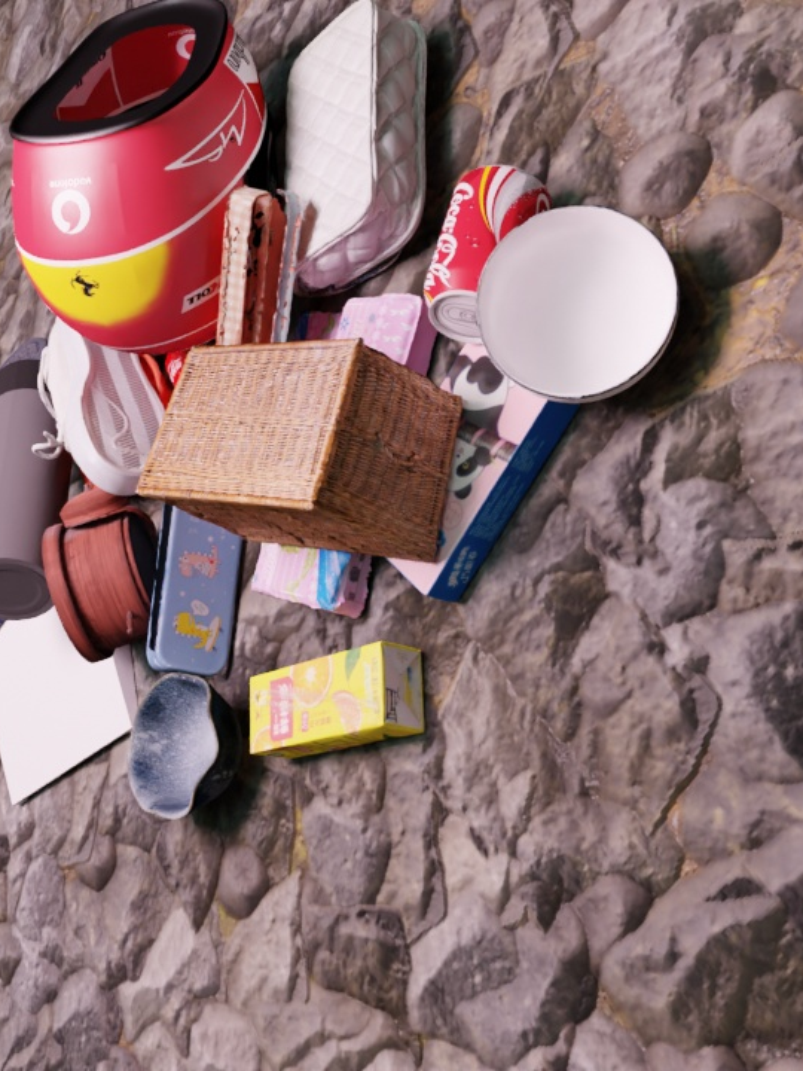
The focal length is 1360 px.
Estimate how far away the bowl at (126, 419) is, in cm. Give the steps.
Edge pixels: (140, 354), (110, 491)
Physical size parallel to the image plane ≈ 12.4 cm
Apparent size = √((140 − 110)² + (491 − 354)²) = 140 px
Distance from the camera = focal length × physical size ÷ apparent size = 1360 × 12.4 ÷ 140 = 120.5 cm
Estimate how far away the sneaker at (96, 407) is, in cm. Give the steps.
Edge pixels: (146, 355), (100, 489)
Physical size parallel to the image plane ≈ 11.9 cm
Apparent size = √((146 − 100)² + (489 − 355)²) = 142 px
Distance from the camera = focal length × physical size ÷ apparent size = 1360 × 11.9 ÷ 142 = 114.0 cm
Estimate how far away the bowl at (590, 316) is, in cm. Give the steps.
Edge pixels: (476, 304), (679, 304)
Physical size parallel to the image plane ≈ 11.9 cm
Apparent size = 679 − 476 = 203 px
Distance from the camera = focal length × physical size ÷ apparent size = 1360 × 11.9 ÷ 203 = 79.7 cm
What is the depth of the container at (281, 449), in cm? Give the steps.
Edge pixels: (149, 451), (453, 449)
Physical size parallel to the image plane ≈ 20.2 cm
Apparent size = √((453 − 149)² + (451 − 449)²) = 304 px
Distance from the camera = focal length × physical size ÷ apparent size = 1360 × 20.2 ÷ 304 = 90.4 cm
